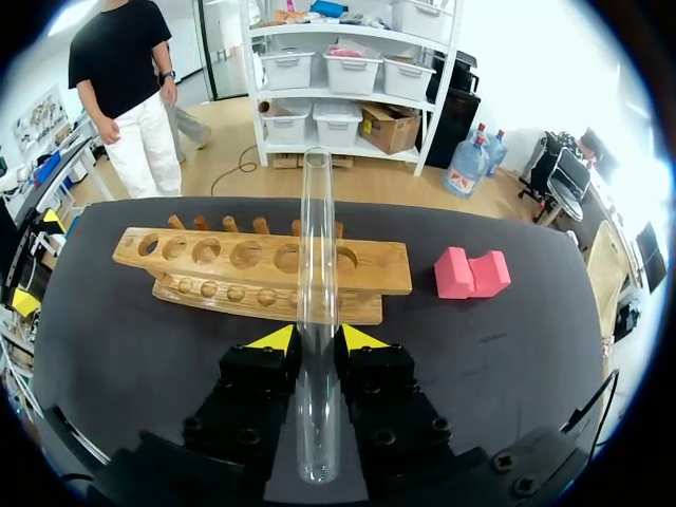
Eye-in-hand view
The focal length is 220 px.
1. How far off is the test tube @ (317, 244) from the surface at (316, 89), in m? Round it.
Roughly 1.28 metres in a straight line.
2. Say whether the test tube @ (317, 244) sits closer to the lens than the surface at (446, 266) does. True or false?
True.
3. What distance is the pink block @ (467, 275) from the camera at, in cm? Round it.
It's about 19 centimetres away.
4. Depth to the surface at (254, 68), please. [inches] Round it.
36 inches or so.
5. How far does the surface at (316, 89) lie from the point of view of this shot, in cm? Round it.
104 centimetres or so.
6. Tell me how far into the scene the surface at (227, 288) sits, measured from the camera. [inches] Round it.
Its depth is about 8 inches.
